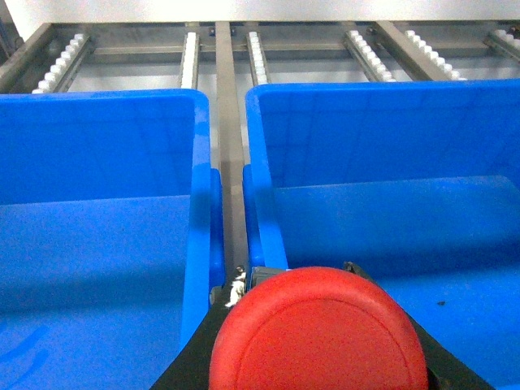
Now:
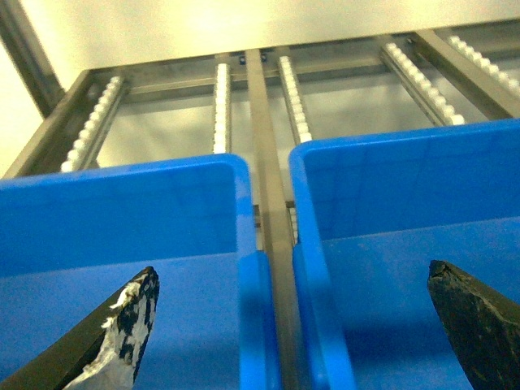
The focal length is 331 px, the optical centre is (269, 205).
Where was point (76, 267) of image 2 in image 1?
[32, 201]
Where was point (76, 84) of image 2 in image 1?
[36, 35]
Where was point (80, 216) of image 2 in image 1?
[40, 142]
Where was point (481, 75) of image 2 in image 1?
[429, 65]
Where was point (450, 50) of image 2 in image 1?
[405, 41]
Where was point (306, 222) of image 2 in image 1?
[256, 144]
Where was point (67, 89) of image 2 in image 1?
[25, 39]
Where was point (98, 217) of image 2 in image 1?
[59, 144]
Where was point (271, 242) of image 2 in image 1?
[229, 185]
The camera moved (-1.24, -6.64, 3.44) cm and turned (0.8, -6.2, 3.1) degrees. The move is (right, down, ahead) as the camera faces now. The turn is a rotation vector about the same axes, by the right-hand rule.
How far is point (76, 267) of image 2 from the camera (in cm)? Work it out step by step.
In image 1: (32, 201)
Lens distortion: small
Without the rotation = (32, 201) rotated by (-0.8, 6.2, -3.1) degrees = (83, 217)
Shift in y = 217 - 267 = -50 px
Pixels from centre = 217 - 205 = 12 px
Depth = (focal length * move down - pixels from centre * move ahead) / shift = (331 * (-6.64) - 12 * 3.44) / (-50) = (-2197.84 - 41.28) / (-50) = -2239.12 / (-50) = 44.8 cm
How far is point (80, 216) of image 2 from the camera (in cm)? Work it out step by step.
In image 1: (40, 142)
Lens distortion: small
Without the rotation = (40, 142) rotated by (-0.8, 6.2, -3.1) degrees = (87, 161)
Shift in y = 161 - 216 = -55 px
Pixels from centre = 161 - 205 = -44 px
Depth = (focal length * move down - pixels from centre * move ahead) / shift = (331 * (-6.64) - (-44) * 3.44) / (-55) = (-2197.84 - (-151.36)) / (-55) = -2046.48 / (-55) = 37.2 cm
